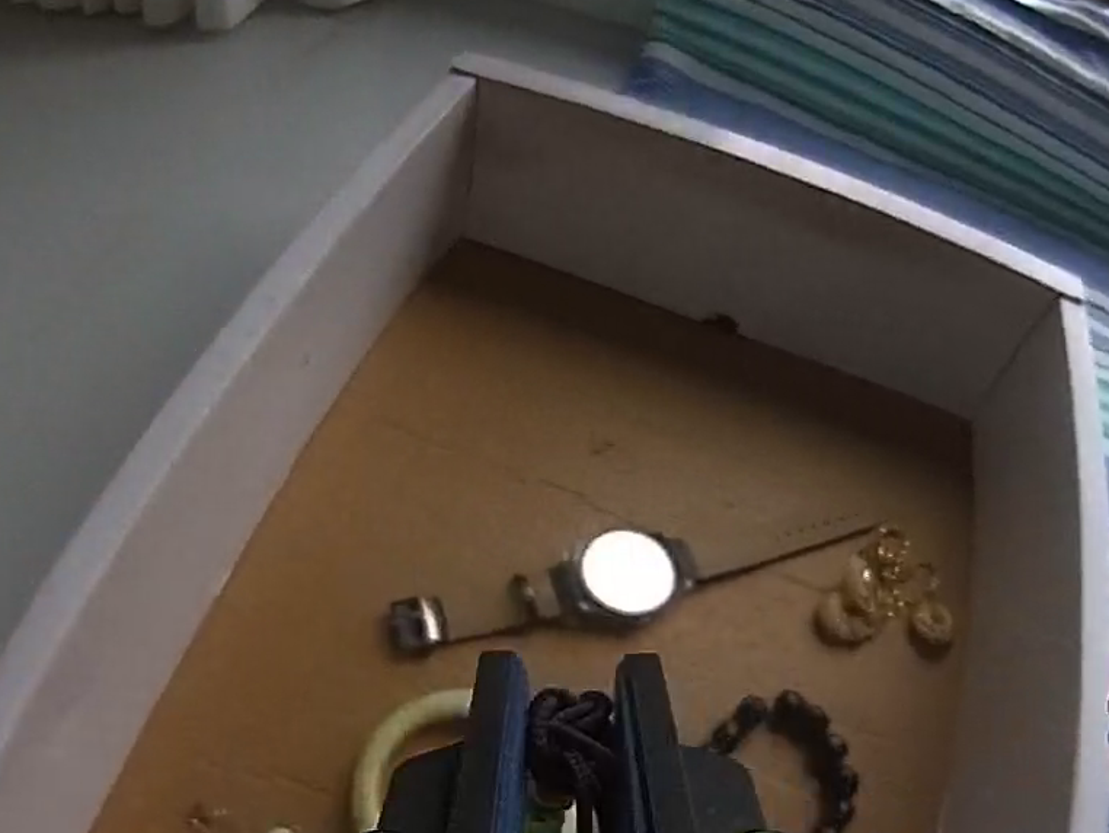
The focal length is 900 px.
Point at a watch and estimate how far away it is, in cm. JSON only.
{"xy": [622, 577], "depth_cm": 33.9}
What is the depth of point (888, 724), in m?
0.329
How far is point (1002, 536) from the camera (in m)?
0.355
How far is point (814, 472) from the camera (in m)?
0.397
